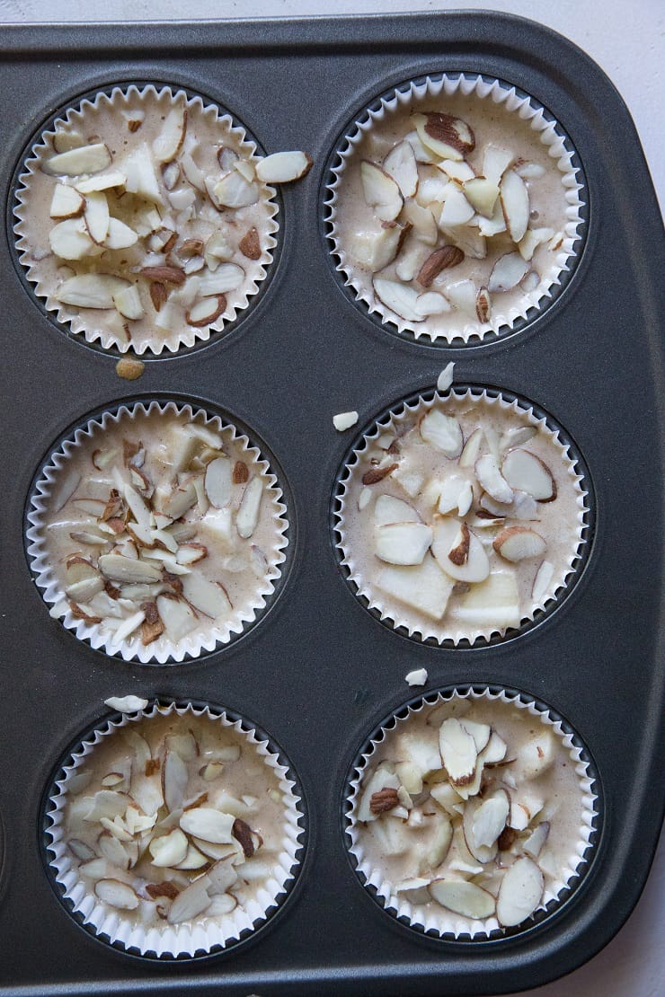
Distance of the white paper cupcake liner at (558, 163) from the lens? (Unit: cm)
I'd estimate 33.6 cm.
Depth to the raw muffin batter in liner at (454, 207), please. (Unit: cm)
33.2 cm from the camera.
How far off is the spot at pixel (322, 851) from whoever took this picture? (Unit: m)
The depth is 0.335 m.
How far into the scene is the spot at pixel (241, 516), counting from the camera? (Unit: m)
0.338 m.
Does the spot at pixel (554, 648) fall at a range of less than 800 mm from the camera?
Yes
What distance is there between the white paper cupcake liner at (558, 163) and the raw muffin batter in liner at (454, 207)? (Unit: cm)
Looks like 3.0 cm.
